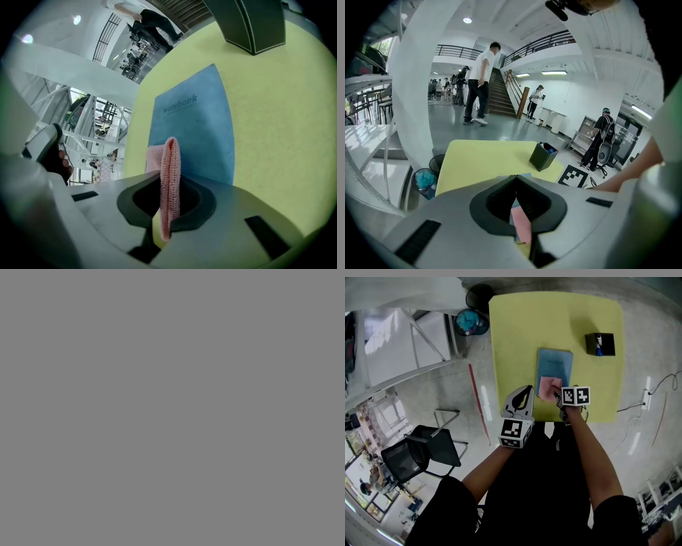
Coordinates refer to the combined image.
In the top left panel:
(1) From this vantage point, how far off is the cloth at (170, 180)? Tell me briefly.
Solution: I'd estimate 9.2 centimeters.
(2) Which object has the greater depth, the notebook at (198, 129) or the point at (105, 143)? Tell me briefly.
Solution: Looks like the point at (105, 143).
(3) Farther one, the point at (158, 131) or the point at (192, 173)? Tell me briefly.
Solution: The point at (158, 131), by depth.
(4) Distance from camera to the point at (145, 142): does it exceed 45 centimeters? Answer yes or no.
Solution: No
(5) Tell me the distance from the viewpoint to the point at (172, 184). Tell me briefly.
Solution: Close to 9.1 centimeters.
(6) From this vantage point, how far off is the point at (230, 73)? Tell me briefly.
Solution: It's 8.6 centimeters away.
